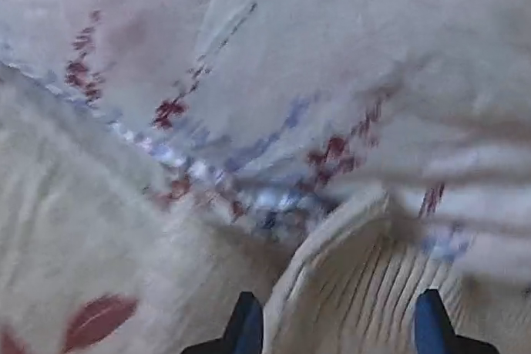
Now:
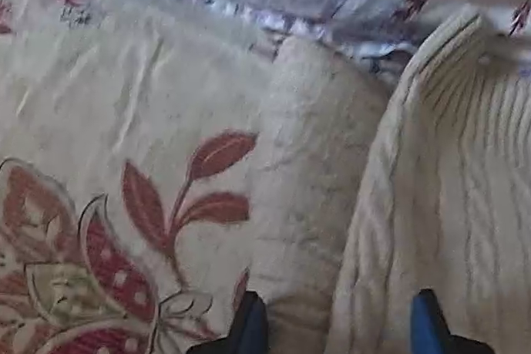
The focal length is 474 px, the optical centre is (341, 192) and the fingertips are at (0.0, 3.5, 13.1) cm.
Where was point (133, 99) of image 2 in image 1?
[15, 247]
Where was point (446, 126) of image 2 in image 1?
[329, 310]
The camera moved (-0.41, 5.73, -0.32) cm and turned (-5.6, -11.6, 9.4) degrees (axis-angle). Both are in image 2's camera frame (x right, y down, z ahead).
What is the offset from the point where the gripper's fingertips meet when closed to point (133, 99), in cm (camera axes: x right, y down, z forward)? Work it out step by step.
Same point in image 1: (15, 247)
Lens distortion: too large to triangulate
Depth ≈ 16.7 cm
Right of the camera ≈ -8.0 cm
Down from the camera ≈ -3.5 cm
Offset = (right, down, depth) - fingertips = (-8.0, -3.5, 16.7) - (0.0, 3.5, 13.1) = (-8.0, -7.0, 3.6) cm
Between the fingers? no
